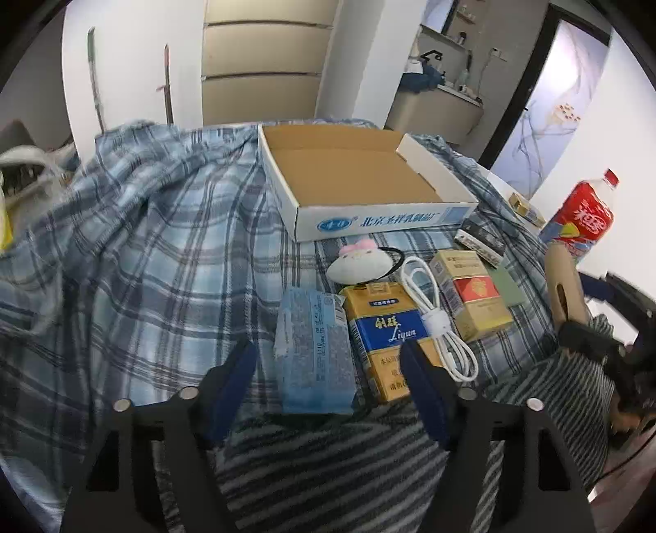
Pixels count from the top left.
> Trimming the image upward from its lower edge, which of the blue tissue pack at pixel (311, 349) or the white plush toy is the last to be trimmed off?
the white plush toy
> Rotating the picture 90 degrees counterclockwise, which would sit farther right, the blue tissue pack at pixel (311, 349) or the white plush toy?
the blue tissue pack
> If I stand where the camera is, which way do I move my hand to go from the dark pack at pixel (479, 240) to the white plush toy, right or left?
left
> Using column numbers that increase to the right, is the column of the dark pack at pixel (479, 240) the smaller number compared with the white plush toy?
no
